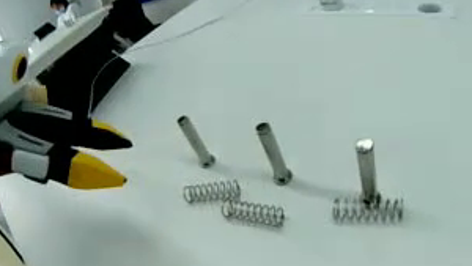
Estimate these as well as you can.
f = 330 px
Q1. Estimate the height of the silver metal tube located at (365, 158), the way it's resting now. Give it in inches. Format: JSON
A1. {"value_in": 2.3}

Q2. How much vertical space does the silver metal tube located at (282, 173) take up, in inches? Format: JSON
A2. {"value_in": 2.2}

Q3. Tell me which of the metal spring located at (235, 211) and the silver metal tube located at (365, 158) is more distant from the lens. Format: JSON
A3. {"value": "metal spring"}

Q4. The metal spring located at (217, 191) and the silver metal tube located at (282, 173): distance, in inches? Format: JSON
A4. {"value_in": 2.5}

